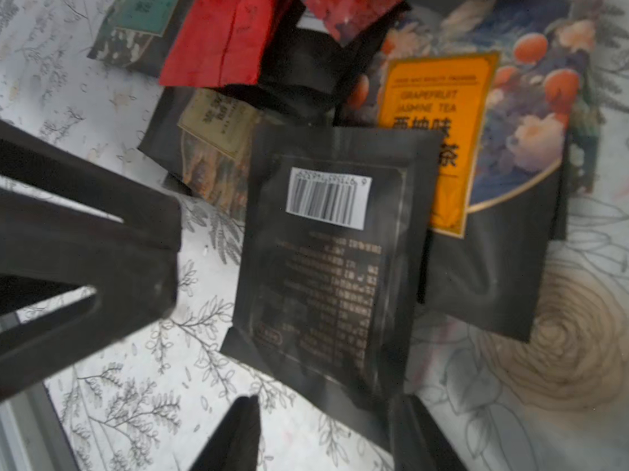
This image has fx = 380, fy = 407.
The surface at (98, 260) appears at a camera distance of 7.6 cm.
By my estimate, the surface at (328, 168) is 13.0 cm from the camera.
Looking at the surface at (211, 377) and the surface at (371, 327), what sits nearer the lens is the surface at (371, 327).
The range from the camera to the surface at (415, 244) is 11.1 cm.
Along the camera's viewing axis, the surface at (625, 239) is 10.1 cm out.
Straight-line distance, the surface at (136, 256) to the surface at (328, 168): 7.0 cm.
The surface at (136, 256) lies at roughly 7.9 cm from the camera.
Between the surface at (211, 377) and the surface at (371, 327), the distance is 8.1 cm.
